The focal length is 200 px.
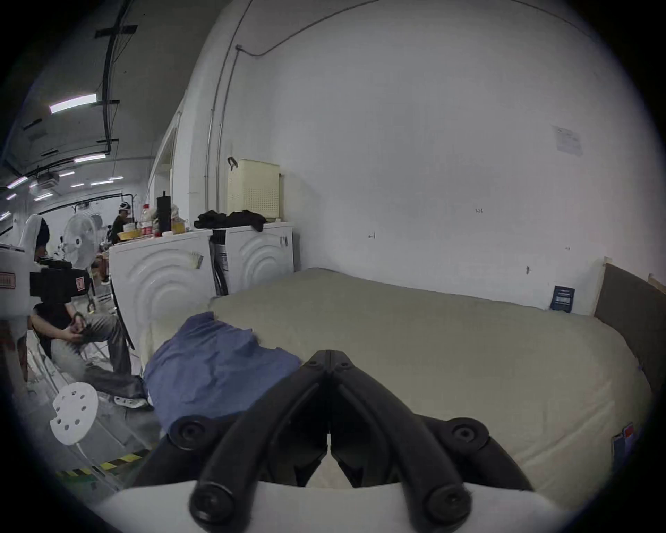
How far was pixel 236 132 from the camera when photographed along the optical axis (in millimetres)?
1667

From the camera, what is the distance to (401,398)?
35.2 centimetres

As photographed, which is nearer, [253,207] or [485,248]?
[485,248]

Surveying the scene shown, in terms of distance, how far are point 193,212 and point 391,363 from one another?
196.2cm

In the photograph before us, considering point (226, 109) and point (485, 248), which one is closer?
point (485, 248)

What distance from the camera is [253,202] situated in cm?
135.8

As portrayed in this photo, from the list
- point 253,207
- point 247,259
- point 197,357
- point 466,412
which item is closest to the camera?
point 466,412

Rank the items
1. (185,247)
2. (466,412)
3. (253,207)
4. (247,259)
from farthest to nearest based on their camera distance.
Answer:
(253,207) > (247,259) > (185,247) > (466,412)

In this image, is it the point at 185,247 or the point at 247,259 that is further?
the point at 247,259

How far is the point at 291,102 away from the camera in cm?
137.3

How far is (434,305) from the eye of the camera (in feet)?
2.68

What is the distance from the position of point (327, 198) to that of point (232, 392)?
51.92 inches

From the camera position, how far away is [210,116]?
136.3cm

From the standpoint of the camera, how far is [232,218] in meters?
1.14

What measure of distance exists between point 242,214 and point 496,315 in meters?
1.51

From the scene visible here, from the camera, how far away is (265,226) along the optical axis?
1243mm

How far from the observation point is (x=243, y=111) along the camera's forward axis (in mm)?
1643

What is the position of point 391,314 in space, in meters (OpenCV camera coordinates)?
(0.231, 0.191, 0.749)

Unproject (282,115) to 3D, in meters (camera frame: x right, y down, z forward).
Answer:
(-0.472, -1.417, 1.461)

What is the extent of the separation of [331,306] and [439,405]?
1.908ft

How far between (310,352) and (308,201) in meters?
1.24

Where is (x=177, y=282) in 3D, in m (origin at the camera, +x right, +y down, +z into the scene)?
(-0.782, 0.079, 0.793)

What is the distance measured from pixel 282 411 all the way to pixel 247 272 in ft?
4.02
